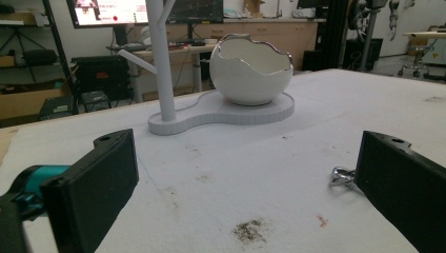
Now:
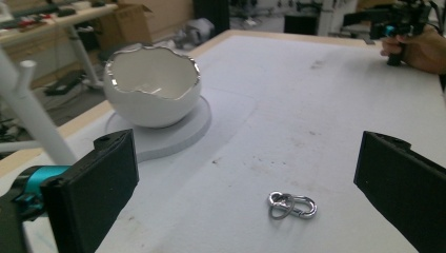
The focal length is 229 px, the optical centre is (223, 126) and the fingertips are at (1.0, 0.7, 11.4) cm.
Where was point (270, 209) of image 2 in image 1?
[332, 180]
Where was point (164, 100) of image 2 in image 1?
[255, 72]
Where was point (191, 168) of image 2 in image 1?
[260, 136]
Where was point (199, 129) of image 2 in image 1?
[278, 111]
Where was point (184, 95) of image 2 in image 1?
[273, 74]
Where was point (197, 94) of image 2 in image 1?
[285, 82]
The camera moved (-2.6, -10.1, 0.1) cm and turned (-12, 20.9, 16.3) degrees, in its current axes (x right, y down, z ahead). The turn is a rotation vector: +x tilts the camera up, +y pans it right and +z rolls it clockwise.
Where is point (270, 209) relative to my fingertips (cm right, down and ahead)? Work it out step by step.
Match in image 1: (332, 180)
Lens distortion: small
With the camera's turn undone = (332, 180) rotated by (12, -20.9, -16.3) degrees = (244, 111)
Shift in y = 111 - 209 = -98 px
Pixels from centre = 111 - 126 = -15 px
Depth = (focal length · move down - pixels from centre · move ahead) / shift = (229 · (-10.1) - (-15) · 0.1) / (-98) = (-2312.9 - (-1.5)) / (-98) = -2311.4 / (-98) = 23.6 cm
Right of the camera = (x - centre x) · depth / focal length = (270 - 223) · 23.6 / 229 = 4.8 cm
Down from the camera = (y - centre y) · depth / focal length = (209 - 126) · 23.6 / 229 = 8.6 cm
Offset = (right, down, depth) - fingertips = (4.8, 8.6, 23.6) - (1.0, 0.7, 11.4) = (3.8, 7.9, 12.2) cm
Would the fingertips close on that exact spot? no
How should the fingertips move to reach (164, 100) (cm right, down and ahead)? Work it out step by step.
Match in image 1: (255, 72)
Lens distortion: small
With the camera's turn undone = (255, 72) rotated by (12, -20.9, -16.3) degrees = (144, 20)
Shift in y = 20 - 100 = -80 px
Pixels from centre = 20 - 126 = -106 px
Depth = (focal length · move down - pixels from centre · move ahead) / shift = (229 · (-10.1) - (-106) · 0.1) / (-80) = (-2312.9 - (-10.6)) / (-80) = -2302.3 / (-80) = 28.8 cm
Right of the camera = (x - centre x) · depth / focal length = (164 - 223) · 28.8 / 229 = -7.4 cm
Down from the camera = (y - centre y) · depth / focal length = (100 - 126) · 28.8 / 229 = -3.3 cm
Offset = (right, down, depth) - fingertips = (-7.4, -3.3, 28.8) - (1.0, 0.7, 11.4) = (-8.4, -4.0, 17.4) cm
Would the fingertips close on that exact spot? no
